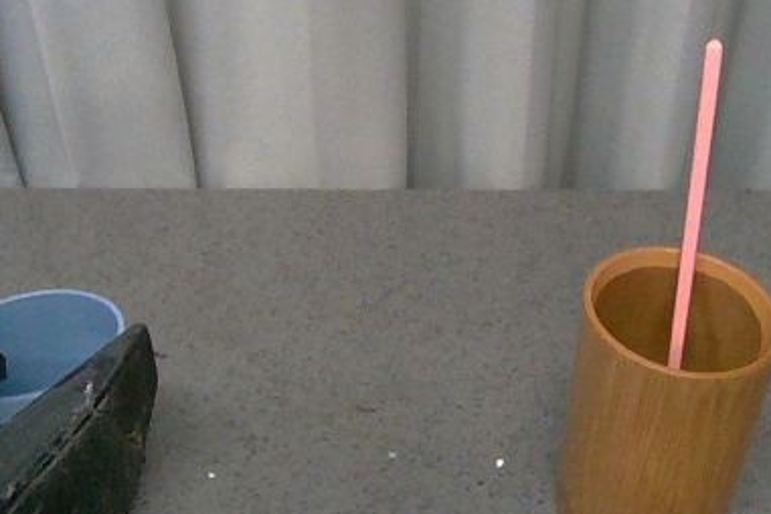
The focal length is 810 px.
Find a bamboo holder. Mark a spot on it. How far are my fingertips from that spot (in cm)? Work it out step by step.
Where the fingertips would meet: at (468, 346), depth: about 10.0 cm
Bamboo holder: at (668, 450), depth: about 32.4 cm
Ahead = object depth - fingertip depth = 32.4 - 10.0 = 22.4 cm
Right of the fingertips: about 9.9 cm
Down from the fingertips: about 9.3 cm
Total distance = sqrt(ahead^2 + right^2 + down^2) = sqrt(22.4^2 + 9.9^2 + 9.3^2) = 26.2 cm
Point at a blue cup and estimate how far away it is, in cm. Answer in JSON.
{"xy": [33, 338], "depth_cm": 37.5}
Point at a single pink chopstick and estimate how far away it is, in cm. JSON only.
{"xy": [695, 195], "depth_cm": 35.6}
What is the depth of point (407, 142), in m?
0.665
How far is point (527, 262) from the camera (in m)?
0.570
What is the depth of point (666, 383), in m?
0.307
